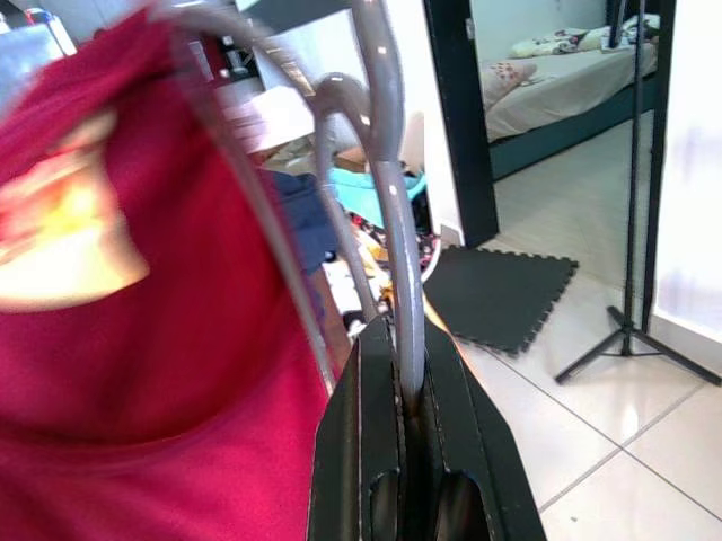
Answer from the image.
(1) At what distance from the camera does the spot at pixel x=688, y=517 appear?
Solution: Its depth is about 78.1 centimeters.
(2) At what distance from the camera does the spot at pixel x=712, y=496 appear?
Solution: Its depth is about 79.1 centimeters.
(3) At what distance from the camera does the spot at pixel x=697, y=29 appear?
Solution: Its depth is about 81.4 centimeters.
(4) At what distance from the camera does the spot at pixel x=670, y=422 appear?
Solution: Its depth is about 90.3 centimeters.
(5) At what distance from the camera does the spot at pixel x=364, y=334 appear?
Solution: Its depth is about 8.8 centimeters.
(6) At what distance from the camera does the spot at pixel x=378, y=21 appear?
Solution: Its depth is about 6.2 centimeters.
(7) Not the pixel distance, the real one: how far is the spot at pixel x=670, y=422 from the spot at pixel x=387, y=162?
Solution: It's about 108.5 centimeters.
